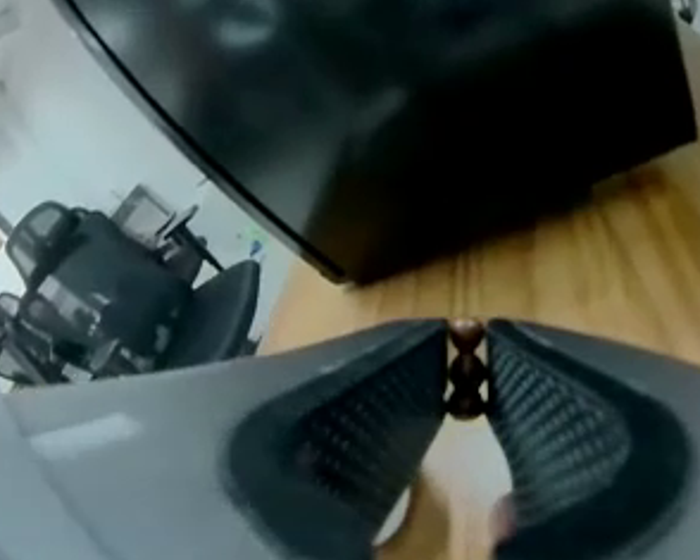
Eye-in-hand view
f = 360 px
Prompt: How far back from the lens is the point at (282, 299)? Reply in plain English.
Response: The z-distance from the camera to the point at (282, 299) is 0.499 m.

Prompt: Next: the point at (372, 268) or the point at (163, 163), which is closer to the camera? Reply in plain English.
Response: Between the point at (372, 268) and the point at (163, 163), the lens is nearest to the point at (372, 268).

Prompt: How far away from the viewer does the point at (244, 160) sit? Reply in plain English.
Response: In camera coordinates, the point at (244, 160) has a depth of 0.283 m.

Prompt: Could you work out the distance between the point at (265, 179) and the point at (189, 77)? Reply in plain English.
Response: Between the point at (265, 179) and the point at (189, 77), the distance is 0.098 m.

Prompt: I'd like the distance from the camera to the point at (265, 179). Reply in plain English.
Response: The z-distance from the camera to the point at (265, 179) is 0.295 m.

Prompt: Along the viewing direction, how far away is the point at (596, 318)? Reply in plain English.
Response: The point at (596, 318) lies at roughly 0.200 m from the camera.

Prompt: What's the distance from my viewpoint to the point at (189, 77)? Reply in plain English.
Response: The point at (189, 77) sits 0.228 m from the camera.

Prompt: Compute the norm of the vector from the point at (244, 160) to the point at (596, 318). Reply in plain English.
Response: Straight-line distance, the point at (244, 160) to the point at (596, 318): 0.282 m.

